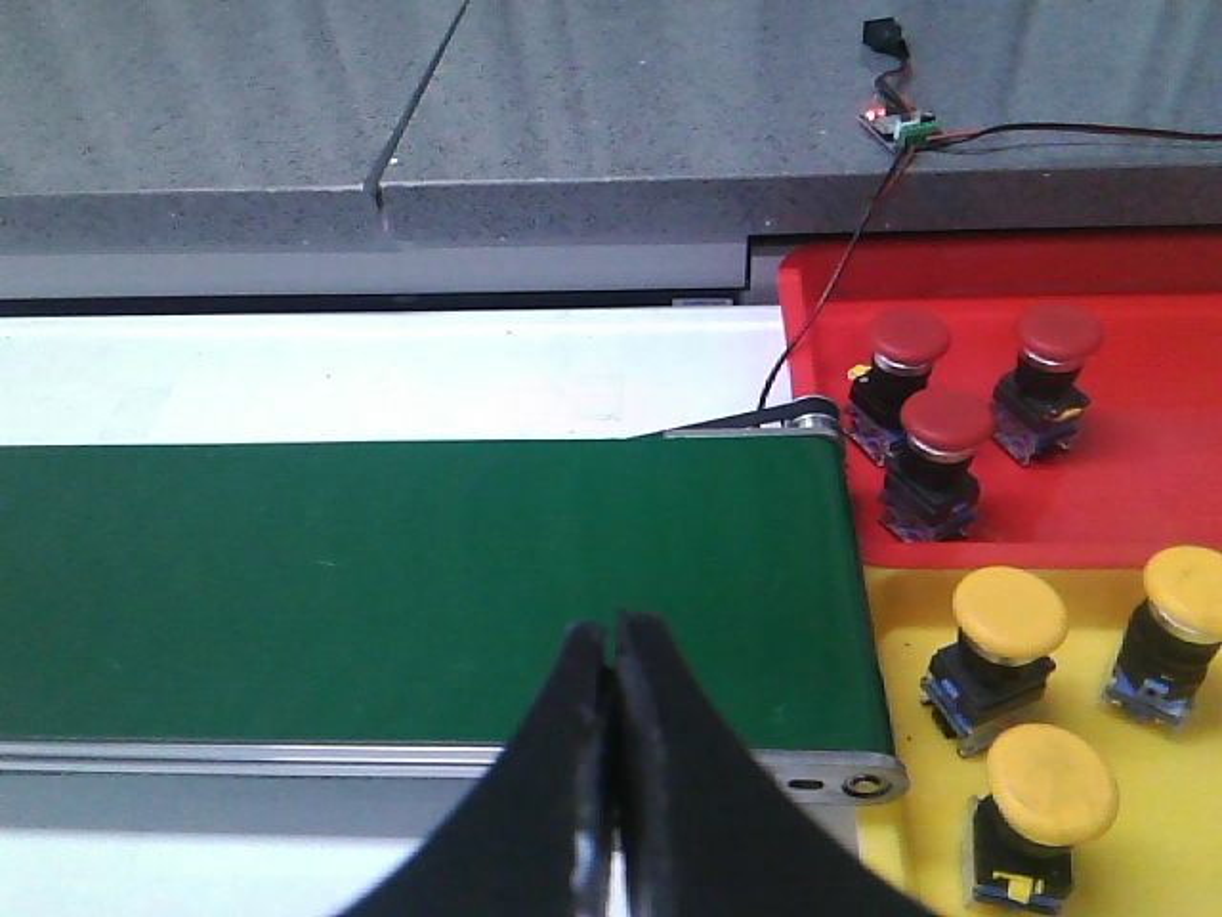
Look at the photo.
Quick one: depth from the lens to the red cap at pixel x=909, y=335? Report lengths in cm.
44.1 cm

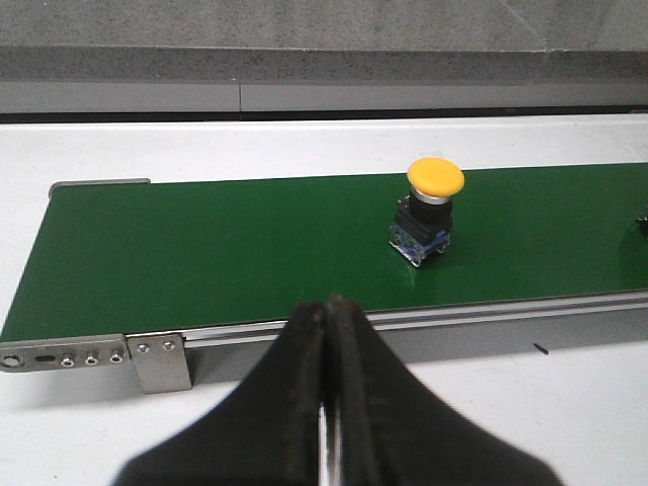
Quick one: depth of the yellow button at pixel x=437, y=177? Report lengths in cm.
33.9 cm

